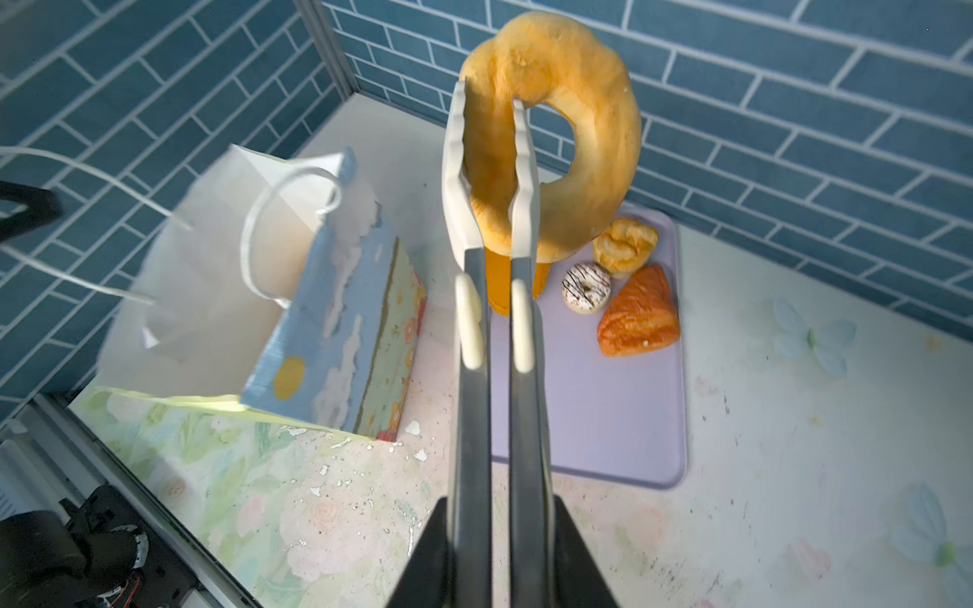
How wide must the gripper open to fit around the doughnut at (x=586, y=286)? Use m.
Somewhere near 0.066 m.
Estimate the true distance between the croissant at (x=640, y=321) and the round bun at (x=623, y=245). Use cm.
Estimated: 10.4 cm.
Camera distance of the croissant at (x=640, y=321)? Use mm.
The depth is 454 mm.
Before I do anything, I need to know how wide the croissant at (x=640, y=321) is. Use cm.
Somewhere near 9.6 cm.
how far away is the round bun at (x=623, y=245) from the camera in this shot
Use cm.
Close to 48.2 cm.
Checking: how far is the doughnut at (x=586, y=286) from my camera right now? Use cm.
Its depth is about 48.8 cm.
